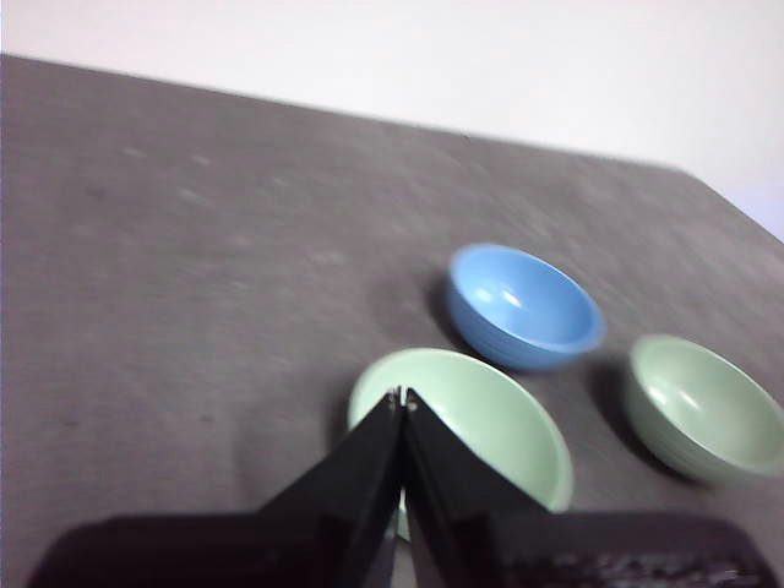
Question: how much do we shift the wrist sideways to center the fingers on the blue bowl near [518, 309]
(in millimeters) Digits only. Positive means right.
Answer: +112

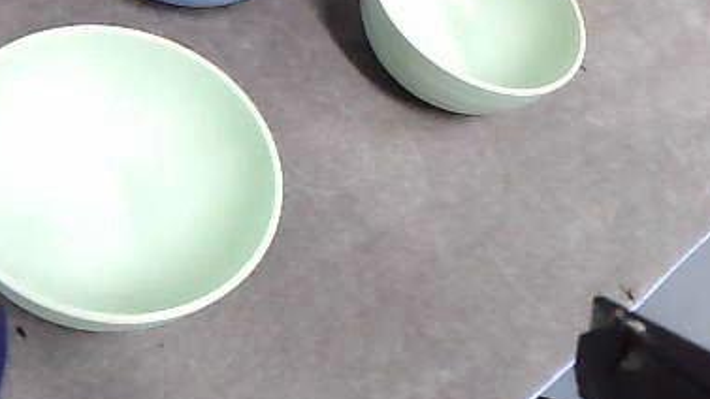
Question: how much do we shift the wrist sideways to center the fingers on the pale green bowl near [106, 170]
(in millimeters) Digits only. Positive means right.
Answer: -87

